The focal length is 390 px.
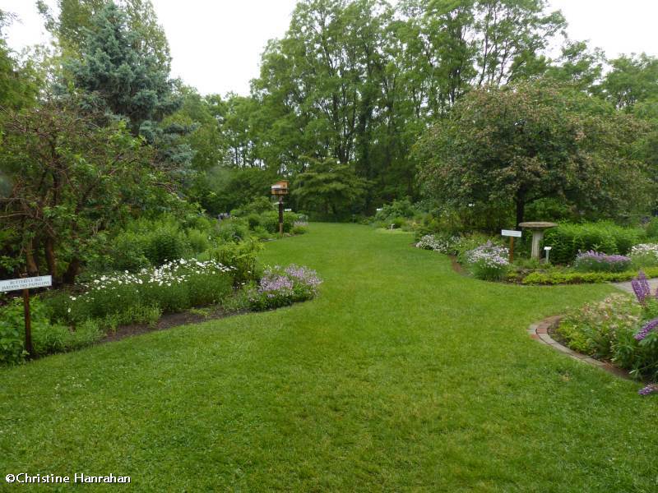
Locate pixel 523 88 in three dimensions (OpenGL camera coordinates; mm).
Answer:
(5057, 4116, -10031)

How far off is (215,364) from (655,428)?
147 inches

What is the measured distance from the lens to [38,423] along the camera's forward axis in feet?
9.63

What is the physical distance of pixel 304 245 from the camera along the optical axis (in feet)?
41.9

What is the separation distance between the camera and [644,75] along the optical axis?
23844 millimetres

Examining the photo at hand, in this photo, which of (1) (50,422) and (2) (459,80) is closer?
(1) (50,422)

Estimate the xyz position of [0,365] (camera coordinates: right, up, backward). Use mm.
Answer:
(-3278, -1186, -3850)

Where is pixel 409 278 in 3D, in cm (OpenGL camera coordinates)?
(161, -65, -777)

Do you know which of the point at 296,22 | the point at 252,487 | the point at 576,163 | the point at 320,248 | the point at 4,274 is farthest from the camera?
the point at 296,22

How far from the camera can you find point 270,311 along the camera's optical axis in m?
5.75

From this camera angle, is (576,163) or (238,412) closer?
(238,412)

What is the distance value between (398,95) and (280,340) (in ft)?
83.2

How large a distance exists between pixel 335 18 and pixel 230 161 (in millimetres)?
14738

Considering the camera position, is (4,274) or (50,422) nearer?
(50,422)

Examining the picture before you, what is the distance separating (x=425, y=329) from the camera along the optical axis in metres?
4.91

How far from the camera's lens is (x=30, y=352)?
13.5 feet

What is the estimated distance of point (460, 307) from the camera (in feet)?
19.0

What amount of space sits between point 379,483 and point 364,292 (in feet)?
14.4

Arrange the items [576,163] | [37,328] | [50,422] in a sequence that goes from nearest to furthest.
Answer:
[50,422]
[37,328]
[576,163]

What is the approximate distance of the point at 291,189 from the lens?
2781 centimetres

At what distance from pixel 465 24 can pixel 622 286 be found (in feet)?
64.2

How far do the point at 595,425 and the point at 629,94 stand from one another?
29.7 meters

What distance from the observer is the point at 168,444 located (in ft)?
8.97
